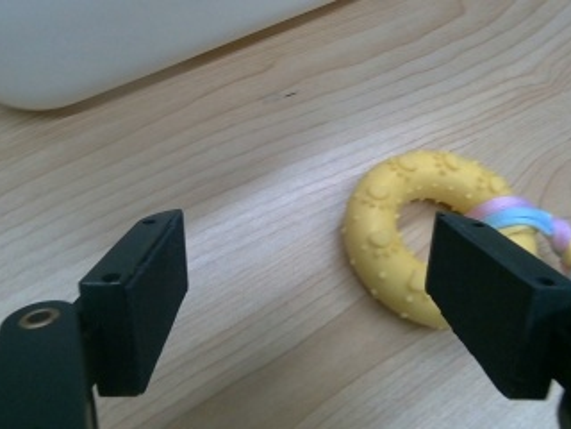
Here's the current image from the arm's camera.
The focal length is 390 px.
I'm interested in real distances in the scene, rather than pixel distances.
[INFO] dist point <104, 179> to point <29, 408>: 12 centimeters
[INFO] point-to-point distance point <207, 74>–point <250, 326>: 12 centimeters
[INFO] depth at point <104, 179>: 15 centimeters
